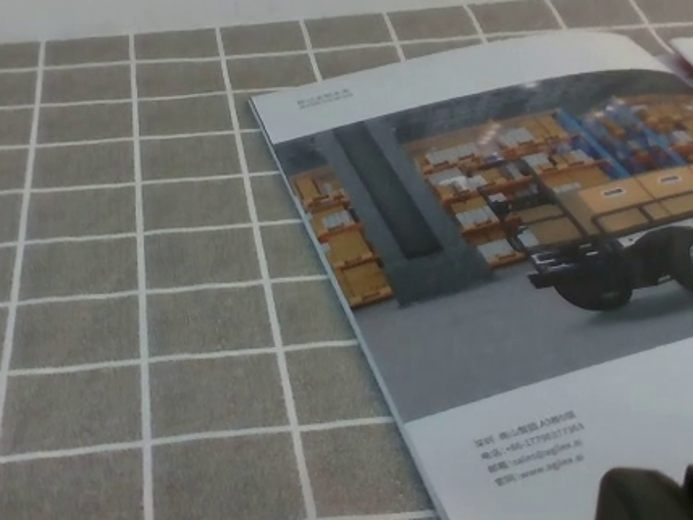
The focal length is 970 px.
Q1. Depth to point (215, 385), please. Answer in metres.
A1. 0.339 m

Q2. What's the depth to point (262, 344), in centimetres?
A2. 35.7 cm

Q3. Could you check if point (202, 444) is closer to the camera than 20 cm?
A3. no

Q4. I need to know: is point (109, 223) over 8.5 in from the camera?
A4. yes

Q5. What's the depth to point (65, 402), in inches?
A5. 13.0 in

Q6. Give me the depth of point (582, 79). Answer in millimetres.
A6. 500 mm

